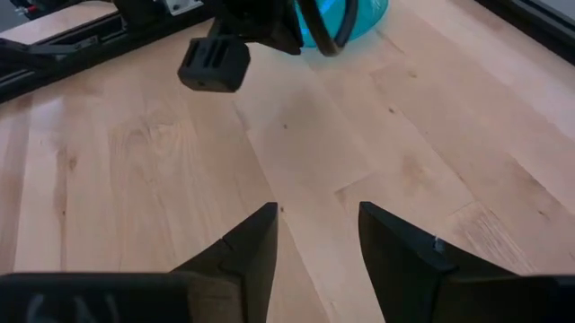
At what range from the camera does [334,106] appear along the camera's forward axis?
0.286m

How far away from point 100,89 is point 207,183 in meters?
0.216

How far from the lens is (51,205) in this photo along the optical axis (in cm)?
27.9

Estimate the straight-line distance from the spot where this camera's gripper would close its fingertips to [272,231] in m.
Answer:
0.026

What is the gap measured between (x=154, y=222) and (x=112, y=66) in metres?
0.245

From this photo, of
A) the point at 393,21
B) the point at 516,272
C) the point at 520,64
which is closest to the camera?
the point at 516,272

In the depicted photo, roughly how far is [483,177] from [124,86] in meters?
0.391

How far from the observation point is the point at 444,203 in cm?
22.3

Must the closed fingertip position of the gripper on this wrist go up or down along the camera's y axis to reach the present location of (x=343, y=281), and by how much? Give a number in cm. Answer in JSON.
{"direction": "down", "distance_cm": 6.5}

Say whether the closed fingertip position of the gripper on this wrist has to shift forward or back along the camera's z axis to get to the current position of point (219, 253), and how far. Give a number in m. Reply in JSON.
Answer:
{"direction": "back", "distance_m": 0.043}

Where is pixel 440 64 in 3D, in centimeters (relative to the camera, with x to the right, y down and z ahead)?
(15.3, -10.1, 29.2)

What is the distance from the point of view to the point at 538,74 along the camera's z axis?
0.268 metres

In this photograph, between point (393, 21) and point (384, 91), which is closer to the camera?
point (384, 91)

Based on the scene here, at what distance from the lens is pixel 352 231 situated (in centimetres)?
22.3

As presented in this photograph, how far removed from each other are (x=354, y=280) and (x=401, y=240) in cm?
14.7

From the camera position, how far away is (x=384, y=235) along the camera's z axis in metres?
0.082

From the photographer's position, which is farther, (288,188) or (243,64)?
(288,188)

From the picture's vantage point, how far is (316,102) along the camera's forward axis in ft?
0.958

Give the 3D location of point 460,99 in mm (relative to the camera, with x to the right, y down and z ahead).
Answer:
(159, -60, 268)

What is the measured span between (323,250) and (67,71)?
0.398 m

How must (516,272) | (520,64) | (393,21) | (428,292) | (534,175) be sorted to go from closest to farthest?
(428,292), (516,272), (534,175), (520,64), (393,21)

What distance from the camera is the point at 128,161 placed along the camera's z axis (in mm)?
293

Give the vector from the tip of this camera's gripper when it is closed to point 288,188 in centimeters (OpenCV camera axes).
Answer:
(-1.1, 0.3, 14.0)

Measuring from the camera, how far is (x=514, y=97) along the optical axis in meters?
0.260

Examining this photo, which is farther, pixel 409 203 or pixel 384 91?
pixel 384 91

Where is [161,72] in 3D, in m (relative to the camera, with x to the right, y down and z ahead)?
(-0.156, -0.112, 0.355)
